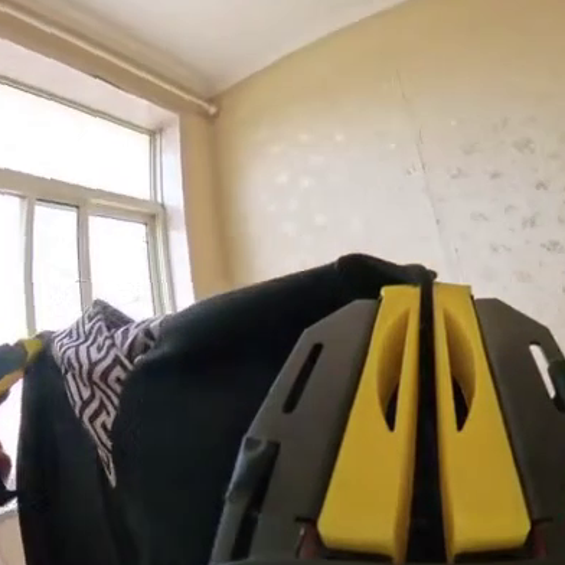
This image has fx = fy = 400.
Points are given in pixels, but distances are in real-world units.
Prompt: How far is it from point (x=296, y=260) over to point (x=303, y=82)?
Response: Looks like 114.3 cm.

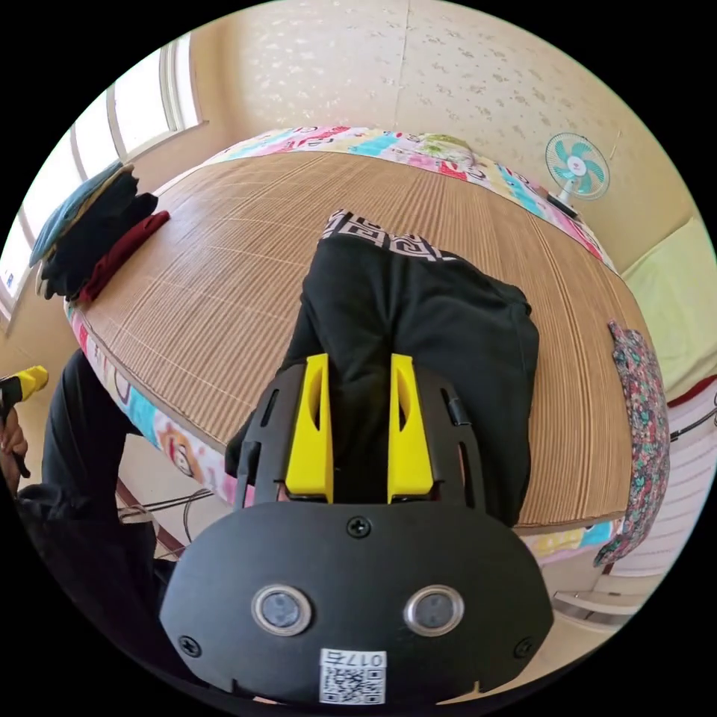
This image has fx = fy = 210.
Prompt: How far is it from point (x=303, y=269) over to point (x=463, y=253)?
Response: Looks like 25.4 cm.

